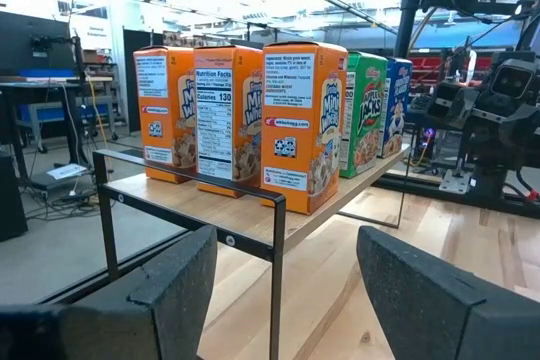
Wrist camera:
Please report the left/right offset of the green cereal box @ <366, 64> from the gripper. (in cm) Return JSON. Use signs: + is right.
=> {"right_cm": 9.3}
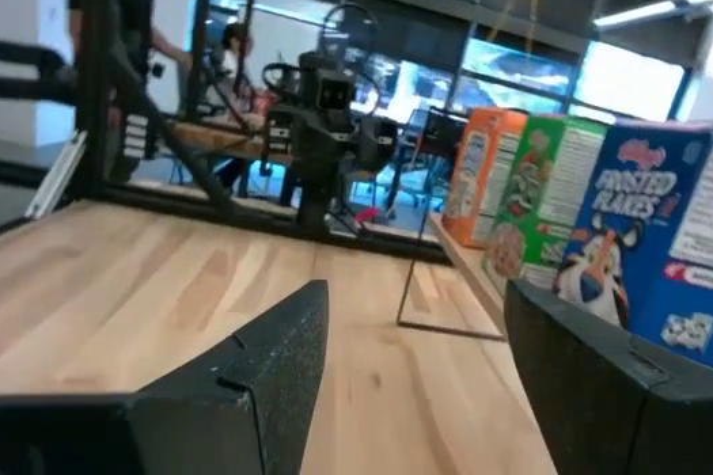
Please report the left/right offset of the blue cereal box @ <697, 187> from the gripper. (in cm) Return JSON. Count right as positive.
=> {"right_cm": 12.4}
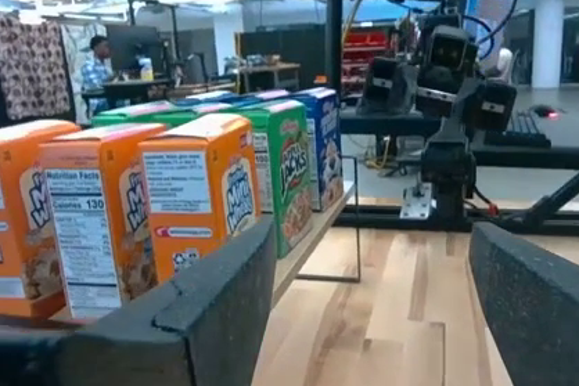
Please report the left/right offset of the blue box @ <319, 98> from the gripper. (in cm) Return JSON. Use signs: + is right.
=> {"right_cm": -2.6}
